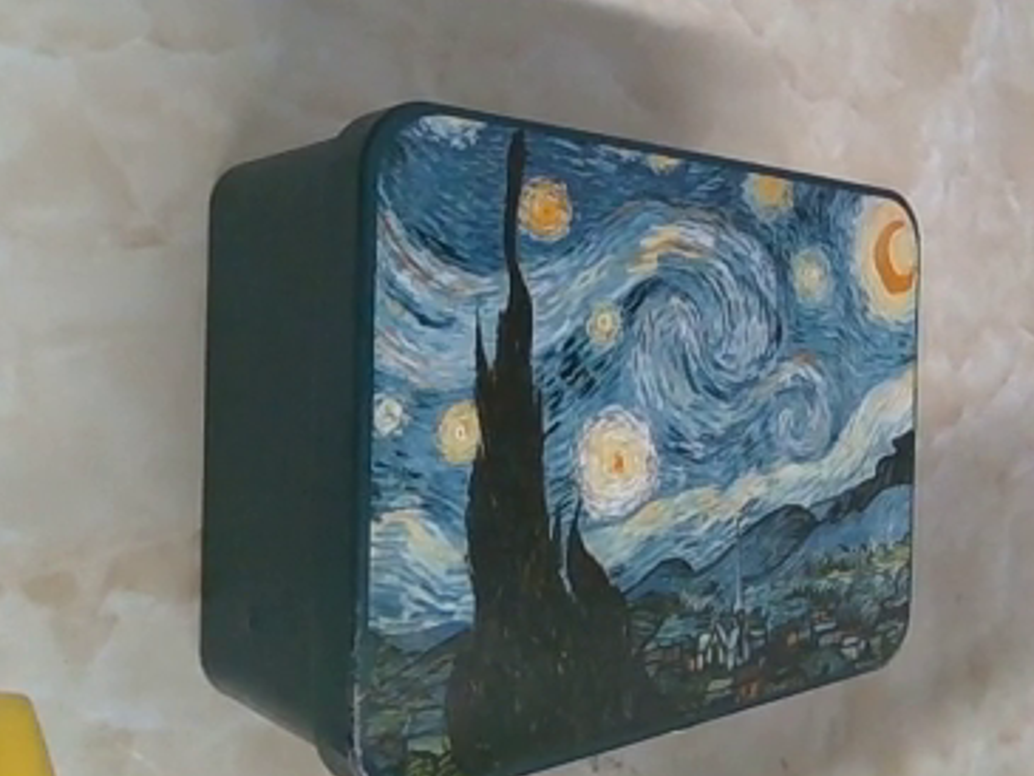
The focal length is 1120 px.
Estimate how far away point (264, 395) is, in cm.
22.5
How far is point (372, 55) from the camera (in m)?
0.279
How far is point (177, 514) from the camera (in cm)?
24.8
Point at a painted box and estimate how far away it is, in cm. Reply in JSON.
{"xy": [559, 463], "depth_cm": 22.3}
